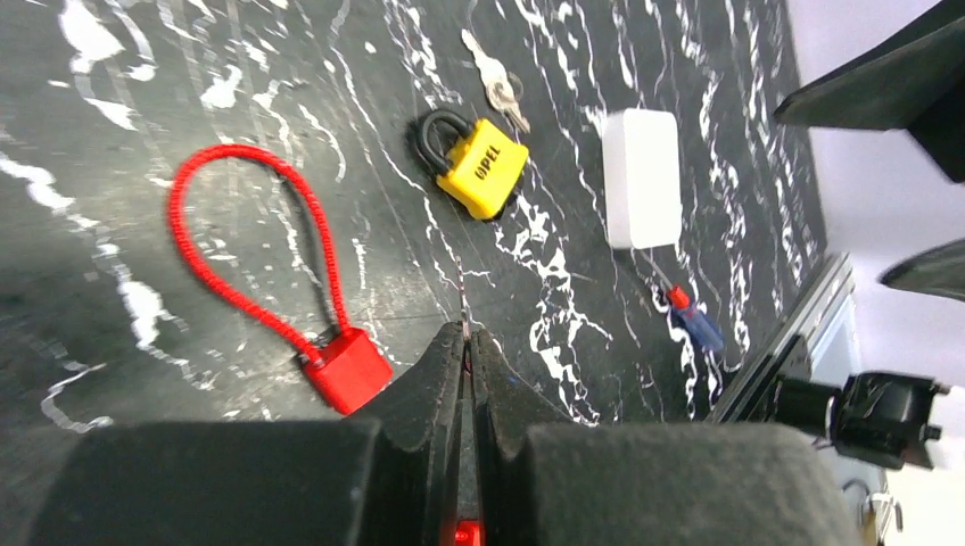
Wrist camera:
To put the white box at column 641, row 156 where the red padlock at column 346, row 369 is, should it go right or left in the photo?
left

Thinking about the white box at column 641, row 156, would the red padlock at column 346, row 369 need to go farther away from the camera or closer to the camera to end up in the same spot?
farther

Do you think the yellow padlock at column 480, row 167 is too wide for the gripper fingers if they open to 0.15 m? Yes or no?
no

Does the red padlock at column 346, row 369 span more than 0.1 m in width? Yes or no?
no

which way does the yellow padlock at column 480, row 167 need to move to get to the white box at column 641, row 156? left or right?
right

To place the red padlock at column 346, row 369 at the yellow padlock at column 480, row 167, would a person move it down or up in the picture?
up

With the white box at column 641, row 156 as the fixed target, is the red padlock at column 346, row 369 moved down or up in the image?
up

